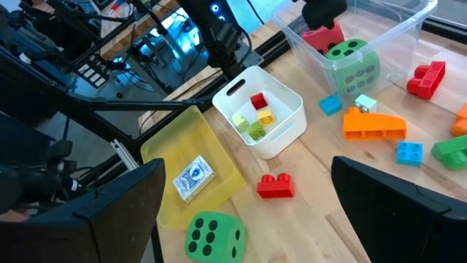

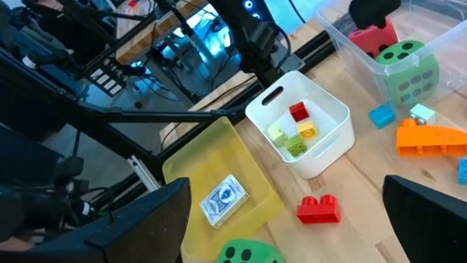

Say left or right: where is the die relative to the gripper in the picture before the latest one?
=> right
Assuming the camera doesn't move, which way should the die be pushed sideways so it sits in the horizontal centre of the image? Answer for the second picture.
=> left
